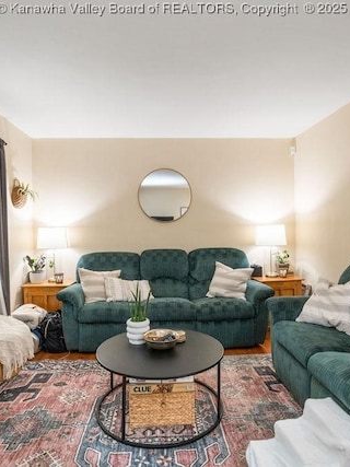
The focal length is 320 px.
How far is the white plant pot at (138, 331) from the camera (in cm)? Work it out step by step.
Endpoints: (137, 321), (137, 345)
Real size ≈ 16.7 cm
Size in the image = 345 − 321 = 24 px
Distance = focal length × real size ÷ size in the image = 320 × 16.7 ÷ 24 = 222.7 cm
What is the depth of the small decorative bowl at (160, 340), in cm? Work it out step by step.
Endpoints: (143, 339), (176, 339)
Real size ≈ 22.3 cm
Size in the image = 176 − 143 = 33 px
Distance = focal length × real size ÷ size in the image = 320 × 22.3 ÷ 33 = 216.2 cm
